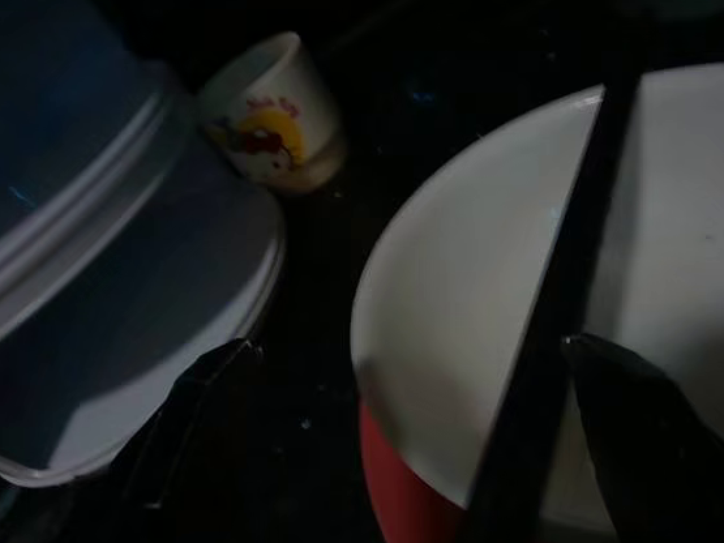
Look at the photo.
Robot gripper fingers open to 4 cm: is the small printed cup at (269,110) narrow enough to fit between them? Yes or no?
no
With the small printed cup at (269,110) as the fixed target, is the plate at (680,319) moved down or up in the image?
up
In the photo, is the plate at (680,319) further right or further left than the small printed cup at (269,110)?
right
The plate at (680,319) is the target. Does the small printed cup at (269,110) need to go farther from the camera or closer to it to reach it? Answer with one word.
closer
